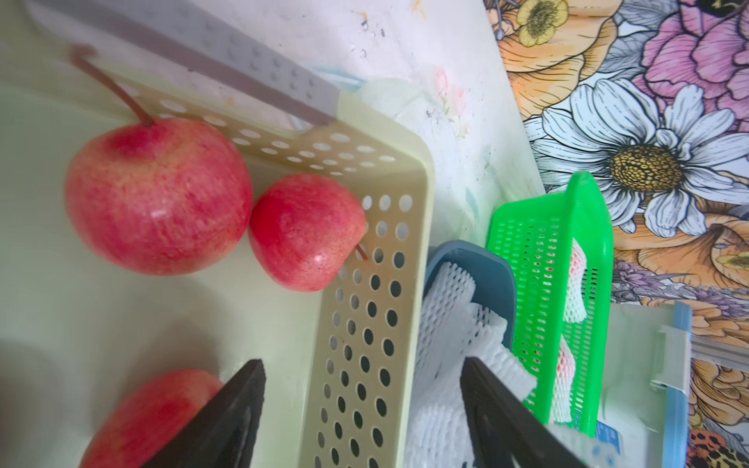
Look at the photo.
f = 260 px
Is pulling the small glossy red apple at (x=160, y=186) to the right in the photo a way to move it away from the smooth red apple at (x=308, y=221)?
Answer: no
Coming at the smooth red apple at (x=308, y=221) from the side opposite the small glossy red apple at (x=160, y=186): is that the left or right in the camera image?
Answer: right
